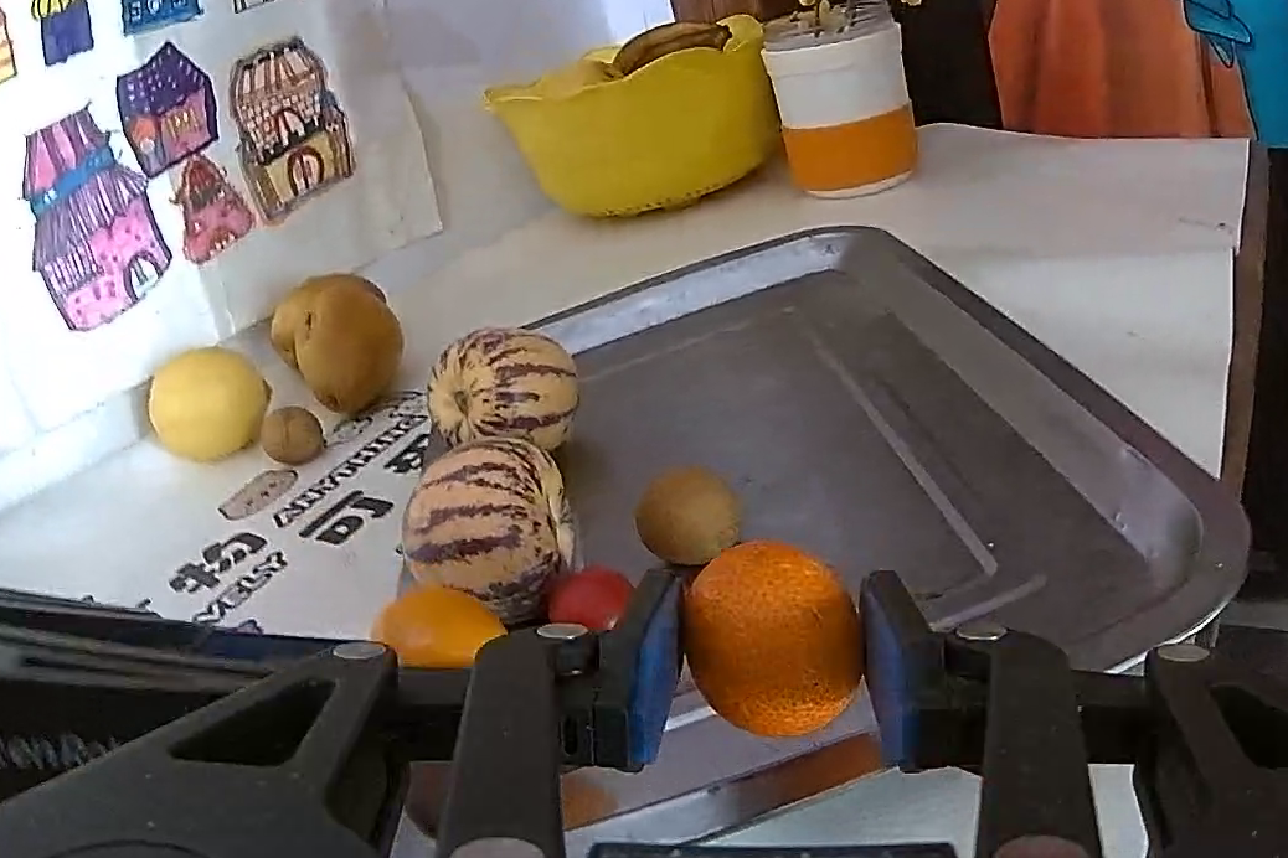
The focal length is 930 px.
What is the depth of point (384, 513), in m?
0.31
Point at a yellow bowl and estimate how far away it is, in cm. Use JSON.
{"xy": [668, 134], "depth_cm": 53.6}
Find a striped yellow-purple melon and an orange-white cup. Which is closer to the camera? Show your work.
Striped yellow-purple melon: pixel (501, 381), depth ≈ 29.4 cm
Orange-white cup: pixel (839, 84), depth ≈ 49.8 cm
Compare the depths: 29.4 < 49.8
Closer to the camera: striped yellow-purple melon
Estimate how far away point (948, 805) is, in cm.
15.9
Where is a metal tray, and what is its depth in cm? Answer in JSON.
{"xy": [881, 419], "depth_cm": 29.5}
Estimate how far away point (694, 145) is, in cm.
54.7
